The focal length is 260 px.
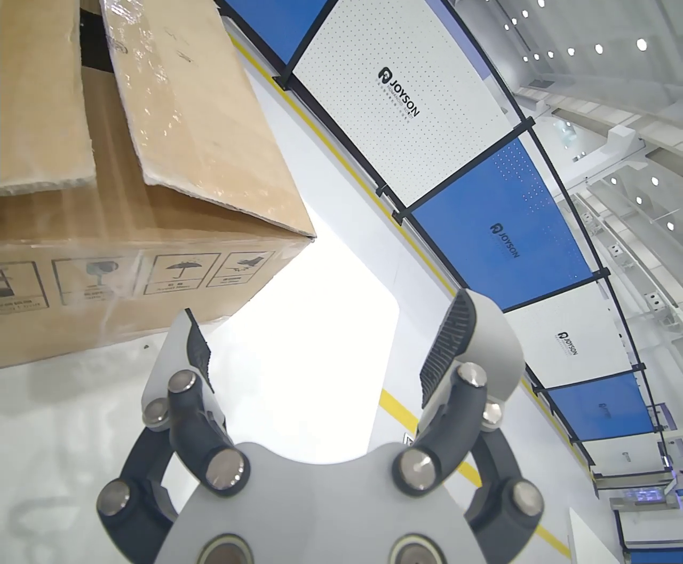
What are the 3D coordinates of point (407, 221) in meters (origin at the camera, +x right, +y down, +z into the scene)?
(0.758, -0.642, 2.507)

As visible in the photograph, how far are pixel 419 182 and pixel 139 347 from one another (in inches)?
96.28

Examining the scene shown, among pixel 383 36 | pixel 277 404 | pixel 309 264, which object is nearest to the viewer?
pixel 277 404

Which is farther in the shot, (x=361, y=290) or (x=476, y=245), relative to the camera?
(x=476, y=245)

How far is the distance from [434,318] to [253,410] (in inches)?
79.09

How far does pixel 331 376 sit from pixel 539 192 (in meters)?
2.532

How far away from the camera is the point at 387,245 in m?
2.031

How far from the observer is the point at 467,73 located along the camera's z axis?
1661 millimetres

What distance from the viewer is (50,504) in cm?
16.4

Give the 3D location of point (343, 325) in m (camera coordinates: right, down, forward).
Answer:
(0.020, 0.061, 0.411)

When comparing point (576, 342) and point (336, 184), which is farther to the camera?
point (576, 342)

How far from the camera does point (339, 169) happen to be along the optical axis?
2044 millimetres

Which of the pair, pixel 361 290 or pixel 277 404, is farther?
pixel 361 290

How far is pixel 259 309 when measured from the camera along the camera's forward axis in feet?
1.079

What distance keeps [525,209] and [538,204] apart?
0.327 feet

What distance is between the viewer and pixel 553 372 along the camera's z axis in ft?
9.852

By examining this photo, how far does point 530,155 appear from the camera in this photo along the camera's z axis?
185.5 cm

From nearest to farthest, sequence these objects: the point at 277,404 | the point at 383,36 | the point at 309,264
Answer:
the point at 277,404
the point at 309,264
the point at 383,36

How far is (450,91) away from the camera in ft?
5.772

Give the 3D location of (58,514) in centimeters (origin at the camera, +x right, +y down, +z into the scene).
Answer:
(-19.0, 15.8, 16.5)

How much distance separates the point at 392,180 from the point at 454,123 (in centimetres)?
65.0

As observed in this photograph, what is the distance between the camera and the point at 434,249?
2604mm

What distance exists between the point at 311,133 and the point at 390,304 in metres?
1.955
